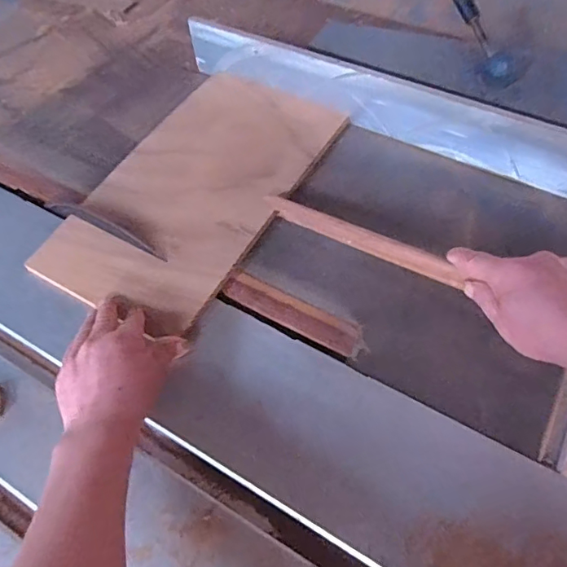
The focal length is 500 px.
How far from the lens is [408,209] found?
0.596 meters

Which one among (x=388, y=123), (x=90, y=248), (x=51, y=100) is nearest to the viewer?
(x=90, y=248)

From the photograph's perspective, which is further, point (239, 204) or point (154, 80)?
point (154, 80)

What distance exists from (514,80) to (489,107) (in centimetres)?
8.3

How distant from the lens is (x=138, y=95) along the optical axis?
0.710 m

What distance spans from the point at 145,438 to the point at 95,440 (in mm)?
96

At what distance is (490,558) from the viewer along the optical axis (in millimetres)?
392

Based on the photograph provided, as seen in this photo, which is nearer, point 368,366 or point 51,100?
point 368,366

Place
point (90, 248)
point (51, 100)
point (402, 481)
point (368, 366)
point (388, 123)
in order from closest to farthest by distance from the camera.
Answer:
point (402, 481), point (368, 366), point (90, 248), point (388, 123), point (51, 100)

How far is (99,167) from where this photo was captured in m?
0.647

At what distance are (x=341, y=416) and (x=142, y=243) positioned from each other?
28.3 cm

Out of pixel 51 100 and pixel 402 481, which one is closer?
pixel 402 481

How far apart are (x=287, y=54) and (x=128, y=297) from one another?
370 millimetres

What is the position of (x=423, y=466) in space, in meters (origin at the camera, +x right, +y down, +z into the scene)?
(0.120, 0.157, 0.428)

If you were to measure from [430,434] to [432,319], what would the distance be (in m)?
0.122

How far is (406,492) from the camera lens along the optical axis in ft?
1.373

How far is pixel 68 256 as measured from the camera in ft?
1.819

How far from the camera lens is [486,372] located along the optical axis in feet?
1.576

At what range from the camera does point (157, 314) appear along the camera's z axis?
1.663 ft

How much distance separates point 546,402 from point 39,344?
501 mm

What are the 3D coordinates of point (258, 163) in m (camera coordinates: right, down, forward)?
(-0.030, -0.147, 0.610)

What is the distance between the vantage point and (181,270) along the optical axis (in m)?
0.537

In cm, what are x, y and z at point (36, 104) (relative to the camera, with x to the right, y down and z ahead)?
(-35.6, -25.7, 71.8)
